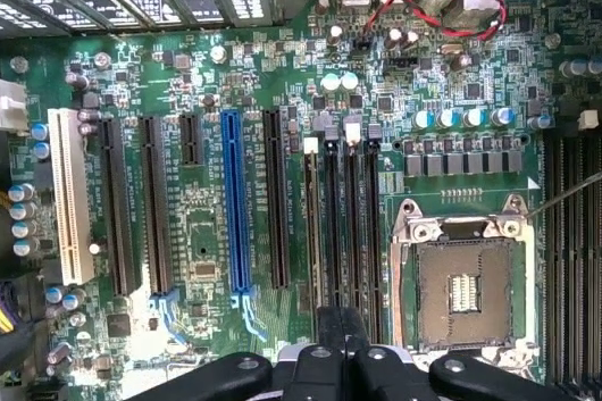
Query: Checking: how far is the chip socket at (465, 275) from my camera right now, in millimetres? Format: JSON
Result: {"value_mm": 236}
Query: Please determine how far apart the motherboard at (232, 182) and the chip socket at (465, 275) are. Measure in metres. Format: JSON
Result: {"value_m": 0.131}
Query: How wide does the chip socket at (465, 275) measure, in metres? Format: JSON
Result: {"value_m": 0.048}
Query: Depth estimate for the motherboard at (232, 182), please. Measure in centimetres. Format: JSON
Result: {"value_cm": 22.5}
